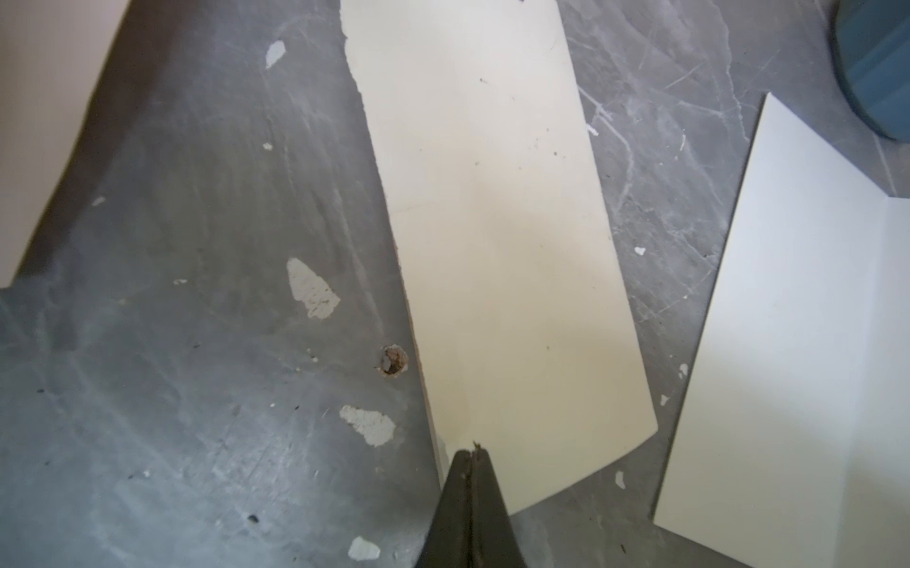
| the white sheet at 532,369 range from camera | 12.7 centimetres |
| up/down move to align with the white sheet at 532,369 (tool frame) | up: 0.3 centimetres |
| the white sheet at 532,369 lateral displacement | right: 2.6 centimetres |
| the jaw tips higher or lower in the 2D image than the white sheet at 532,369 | lower |
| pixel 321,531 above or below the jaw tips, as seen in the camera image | below |
